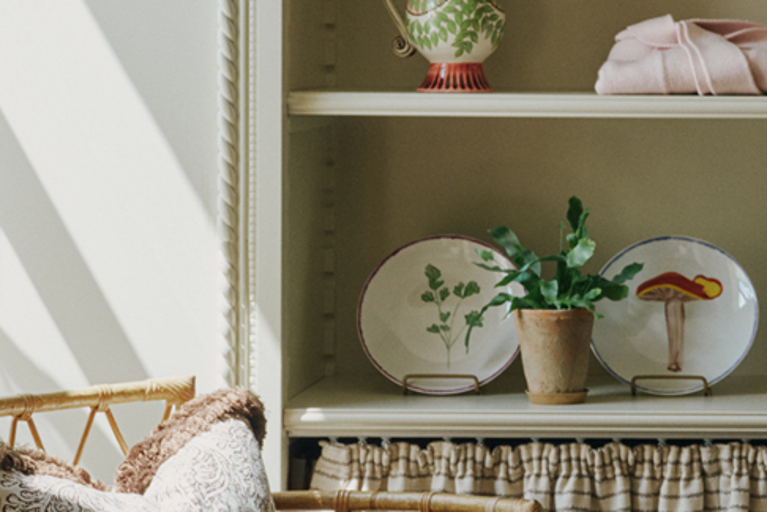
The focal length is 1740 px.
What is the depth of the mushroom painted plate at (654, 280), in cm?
257.2
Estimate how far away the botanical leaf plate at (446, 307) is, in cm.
258.4
